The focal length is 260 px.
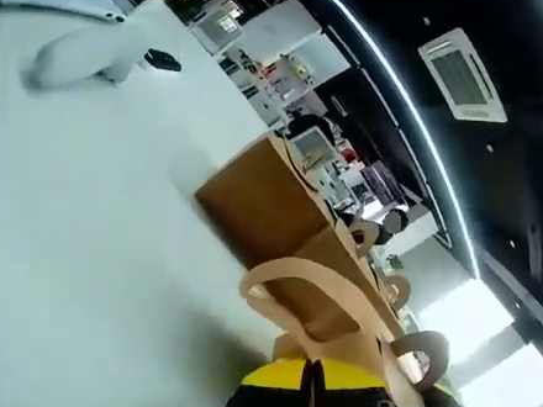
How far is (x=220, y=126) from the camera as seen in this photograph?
43.1 cm

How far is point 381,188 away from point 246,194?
322.7 centimetres

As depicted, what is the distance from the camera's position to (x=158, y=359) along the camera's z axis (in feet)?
0.324

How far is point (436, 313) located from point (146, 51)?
211.39 inches

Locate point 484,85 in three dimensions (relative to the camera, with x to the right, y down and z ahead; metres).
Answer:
(1.714, -1.104, 1.491)

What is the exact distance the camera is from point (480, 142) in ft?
7.468

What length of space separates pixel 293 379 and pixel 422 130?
13.710ft

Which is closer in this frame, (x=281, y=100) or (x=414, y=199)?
(x=281, y=100)

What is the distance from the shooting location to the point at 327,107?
5.284 meters

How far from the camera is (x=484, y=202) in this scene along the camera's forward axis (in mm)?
2805

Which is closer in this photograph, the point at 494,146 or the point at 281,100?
the point at 494,146

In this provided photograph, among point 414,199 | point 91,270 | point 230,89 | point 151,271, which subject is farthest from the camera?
point 414,199

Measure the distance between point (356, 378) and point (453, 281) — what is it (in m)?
5.617

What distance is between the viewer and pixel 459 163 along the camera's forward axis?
2.993 meters

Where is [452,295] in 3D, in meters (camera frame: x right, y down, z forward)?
(3.504, 1.708, 3.946)

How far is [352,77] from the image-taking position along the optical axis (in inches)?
190.36

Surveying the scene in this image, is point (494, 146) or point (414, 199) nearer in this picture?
point (494, 146)

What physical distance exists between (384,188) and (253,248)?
10.536ft

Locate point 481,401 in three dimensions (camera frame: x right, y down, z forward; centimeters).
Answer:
(308.7, 287.5, 203.7)

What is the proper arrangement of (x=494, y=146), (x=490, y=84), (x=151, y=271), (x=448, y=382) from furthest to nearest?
(x=448, y=382) > (x=494, y=146) > (x=490, y=84) > (x=151, y=271)

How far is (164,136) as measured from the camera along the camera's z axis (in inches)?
9.46

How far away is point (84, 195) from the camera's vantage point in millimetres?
119

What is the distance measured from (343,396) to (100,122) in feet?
0.729
